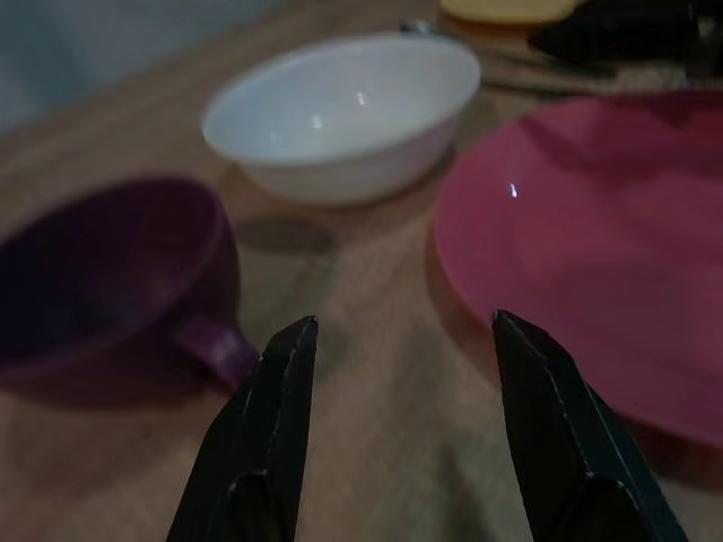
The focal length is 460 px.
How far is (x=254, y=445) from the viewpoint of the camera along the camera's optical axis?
0.221 feet

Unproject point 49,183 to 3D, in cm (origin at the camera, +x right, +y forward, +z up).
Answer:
(-23.3, 33.9, 6.3)

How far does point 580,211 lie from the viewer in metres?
0.22

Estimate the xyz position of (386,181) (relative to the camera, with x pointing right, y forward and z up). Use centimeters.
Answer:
(1.1, 22.6, 4.3)

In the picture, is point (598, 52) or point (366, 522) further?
point (598, 52)

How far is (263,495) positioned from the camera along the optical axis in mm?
64

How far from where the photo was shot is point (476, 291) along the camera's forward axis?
17.4 cm

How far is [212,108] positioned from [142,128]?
0.516 ft

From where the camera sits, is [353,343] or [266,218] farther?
[266,218]

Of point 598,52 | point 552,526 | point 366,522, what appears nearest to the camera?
point 552,526

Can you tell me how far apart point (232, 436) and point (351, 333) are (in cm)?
11.8

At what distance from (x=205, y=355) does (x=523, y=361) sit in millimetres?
88

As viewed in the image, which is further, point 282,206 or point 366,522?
point 282,206

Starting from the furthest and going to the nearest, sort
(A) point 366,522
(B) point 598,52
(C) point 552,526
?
1. (B) point 598,52
2. (A) point 366,522
3. (C) point 552,526

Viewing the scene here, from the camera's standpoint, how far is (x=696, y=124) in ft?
0.76

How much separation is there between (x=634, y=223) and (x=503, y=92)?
152mm

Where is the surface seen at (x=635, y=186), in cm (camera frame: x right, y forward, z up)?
(13.2, 22.4, 4.0)

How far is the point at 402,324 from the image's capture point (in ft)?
0.61

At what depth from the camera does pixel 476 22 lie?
1.389 ft

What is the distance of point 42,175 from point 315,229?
0.827 feet

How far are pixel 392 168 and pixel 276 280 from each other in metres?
0.08

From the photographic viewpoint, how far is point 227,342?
13.3cm

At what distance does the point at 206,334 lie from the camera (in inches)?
5.28
